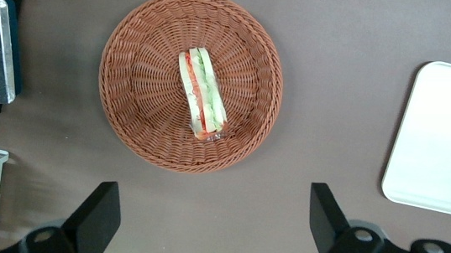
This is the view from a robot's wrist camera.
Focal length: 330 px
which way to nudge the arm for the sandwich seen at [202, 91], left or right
Left.
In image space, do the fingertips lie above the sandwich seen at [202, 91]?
No.
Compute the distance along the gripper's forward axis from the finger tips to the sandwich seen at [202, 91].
34.1cm.
